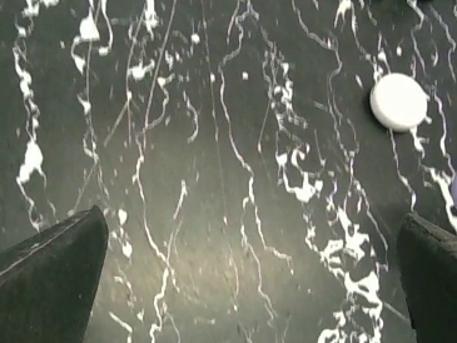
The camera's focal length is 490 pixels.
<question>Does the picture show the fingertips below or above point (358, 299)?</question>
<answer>above</answer>
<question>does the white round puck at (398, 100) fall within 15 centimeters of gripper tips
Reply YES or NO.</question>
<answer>NO</answer>
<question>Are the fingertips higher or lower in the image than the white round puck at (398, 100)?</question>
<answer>lower</answer>
